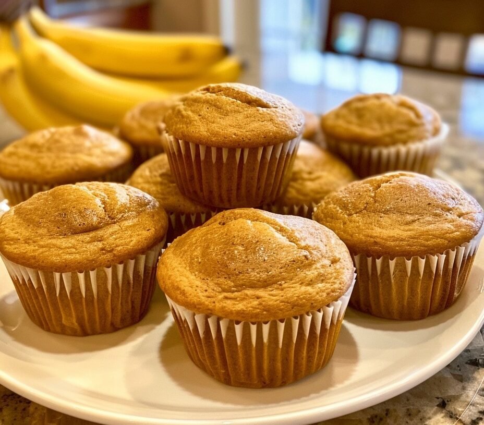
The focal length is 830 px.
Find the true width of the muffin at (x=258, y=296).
That'd be about 0.072 meters.

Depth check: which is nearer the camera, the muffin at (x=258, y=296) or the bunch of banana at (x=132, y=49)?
The muffin is nearer the lens.

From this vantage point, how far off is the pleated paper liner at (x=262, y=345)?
0.309 meters from the camera.

